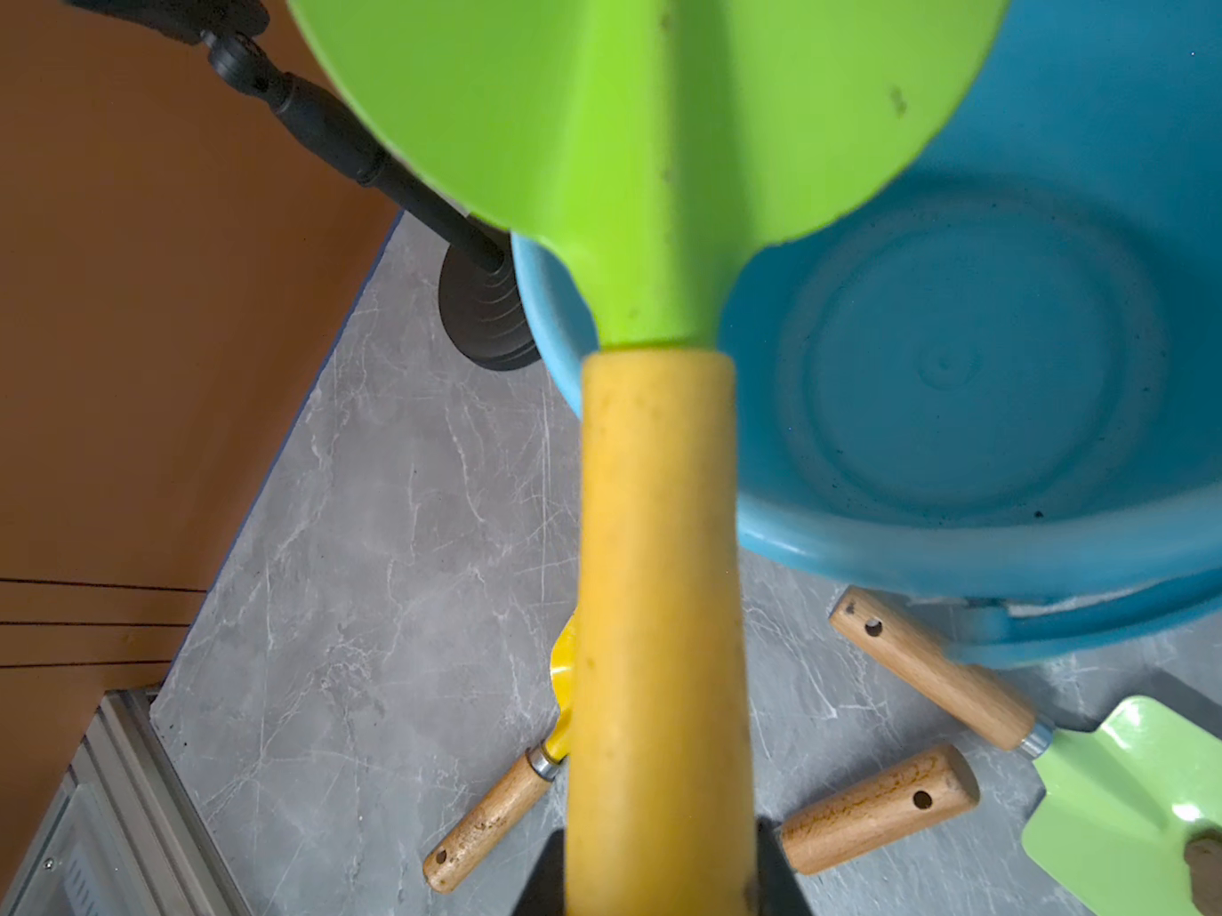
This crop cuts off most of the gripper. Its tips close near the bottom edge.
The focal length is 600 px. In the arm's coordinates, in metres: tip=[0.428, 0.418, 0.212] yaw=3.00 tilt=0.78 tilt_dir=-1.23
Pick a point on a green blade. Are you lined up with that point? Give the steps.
Green blade: pixel (1142, 780)
Where the gripper would land if lowered straight down: (847, 733)
Offset right in the picture ≈ 0.103 m
Offset up in the picture ≈ -0.010 m
Picture right, in the arm's axes = (cos(yaw), sin(yaw)) = (cos(3.00), sin(3.00)) = (-0.990, 0.141)
Picture up, in the arm's axes = (-sin(yaw), cos(yaw)) = (-0.141, -0.990)
Move = offset right · picture right + offset up · picture up = 0.103 · (-0.990, 0.141) + (-0.010) · (-0.141, -0.990) = (-0.101, 0.024) m
Target = tip + move = (0.428, 0.418) + (-0.101, 0.024) = (0.327, 0.442) m
Distance to move = √((-0.101)² + 0.024²) = 0.104 m
Lined up (within 0.02 m)? 0.104 ≥ 0.02, so no
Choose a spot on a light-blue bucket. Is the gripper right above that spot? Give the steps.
Light-blue bucket: pixel (1172, 317)
Where the gripper would land if lowered straight down: (847, 733)
Offset right in the picture ≈ 0.128 m
Offset up in the picture ≈ 0.144 m
Picture right, in the arm's axes = (cos(yaw), sin(yaw)) = (cos(3.00), sin(3.00)) = (-0.990, 0.141)
Picture up, in the arm's axes = (-sin(yaw), cos(yaw)) = (-0.141, -0.990)
Move = offset right · picture right + offset up · picture up = 0.128 · (-0.990, 0.141) + 0.144 · (-0.141, -0.990) = (-0.147, -0.125) m
Target = tip + move = (0.428, 0.418) + (-0.147, -0.125) = (0.281, 0.293) m
Distance to move = √((-0.147)² + (-0.125)²) = 0.193 m
Lined up (within 0.02 m)? 0.193 ≥ 0.02, so no
